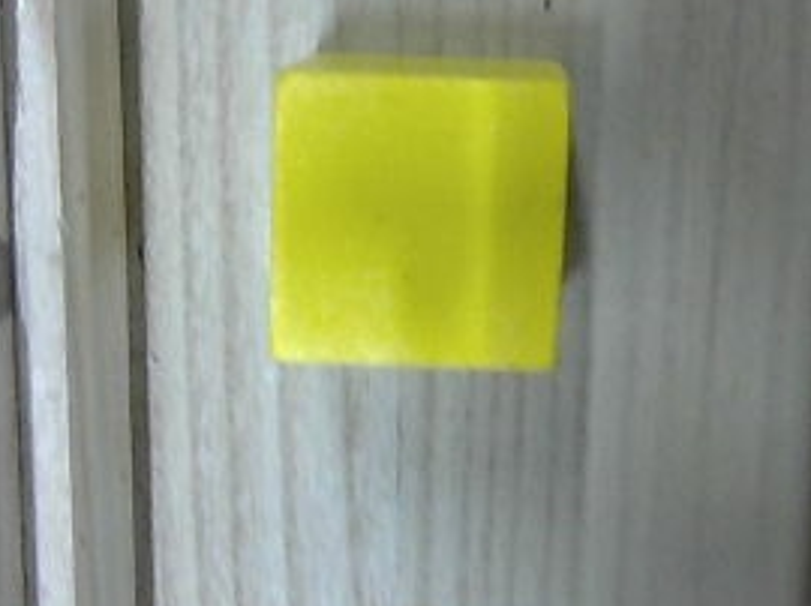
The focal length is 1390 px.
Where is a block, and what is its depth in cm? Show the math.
Position in the image: (422, 214)
Edges: (272, 207), (572, 217)
Span in pixels = sqrt((572 - 272)^2 + (217 - 207)^2) = 300 px
Physical span ≈ 5.0 cm
Distance from the camera = focal length * physical span / span in pixels = 1390 * 5.0 / 300 = 23.2 cm
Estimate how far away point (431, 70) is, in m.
0.236
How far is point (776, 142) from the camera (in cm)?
28.3
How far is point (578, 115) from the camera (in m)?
0.281
